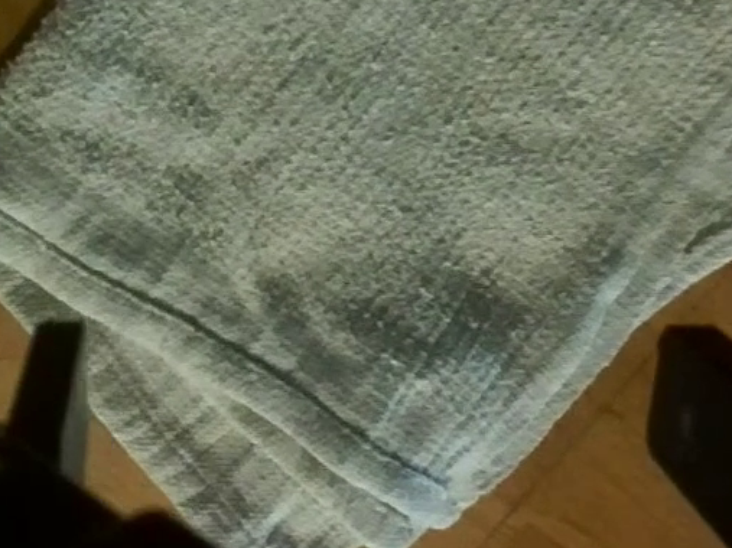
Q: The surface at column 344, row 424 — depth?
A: 33.1cm
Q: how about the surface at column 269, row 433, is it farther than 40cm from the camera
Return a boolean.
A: false
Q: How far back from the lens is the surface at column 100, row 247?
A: 30.7cm
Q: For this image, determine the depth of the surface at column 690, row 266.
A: 34.6cm
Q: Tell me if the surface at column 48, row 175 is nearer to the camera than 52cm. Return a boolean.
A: true
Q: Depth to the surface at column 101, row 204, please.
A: 30.4cm
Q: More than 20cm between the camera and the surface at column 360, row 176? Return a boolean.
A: true
